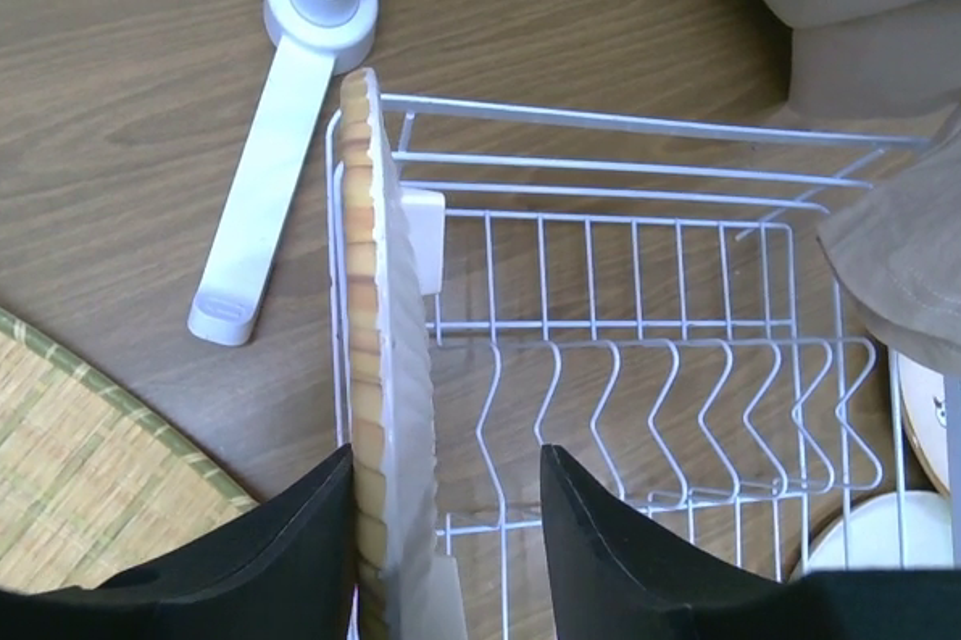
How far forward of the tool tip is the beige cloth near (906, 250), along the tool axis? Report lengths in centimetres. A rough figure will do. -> The beige cloth near (906, 250) lies ahead of the gripper tips, along the gripper axis, by 10cm.
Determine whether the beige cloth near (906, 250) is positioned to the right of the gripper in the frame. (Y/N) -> Y
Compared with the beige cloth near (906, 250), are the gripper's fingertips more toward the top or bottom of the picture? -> The gripper's fingertips are closer to the bottom edge than the beige cloth near (906, 250).
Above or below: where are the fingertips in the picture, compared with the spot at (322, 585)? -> The fingertips appear above the spot at (322, 585) in the picture.
